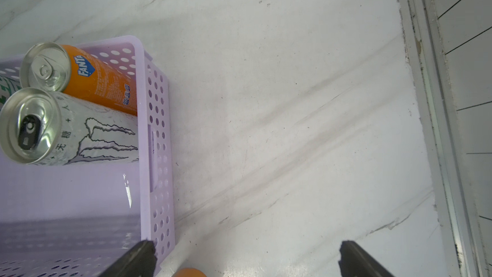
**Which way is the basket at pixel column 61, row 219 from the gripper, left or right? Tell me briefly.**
Should be left.

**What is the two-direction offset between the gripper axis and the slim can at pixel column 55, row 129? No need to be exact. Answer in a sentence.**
Move 145 mm left and 32 mm up.

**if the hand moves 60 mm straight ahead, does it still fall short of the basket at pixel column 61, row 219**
yes

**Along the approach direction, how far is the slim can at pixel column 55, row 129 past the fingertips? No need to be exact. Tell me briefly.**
The slim can at pixel column 55, row 129: 69 mm.

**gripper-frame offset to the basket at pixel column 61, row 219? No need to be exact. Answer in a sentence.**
The gripper should go 287 mm left, 143 mm down and 148 mm forward.

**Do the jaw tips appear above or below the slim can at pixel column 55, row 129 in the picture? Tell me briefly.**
In the picture, the jaw tips are below the slim can at pixel column 55, row 129.

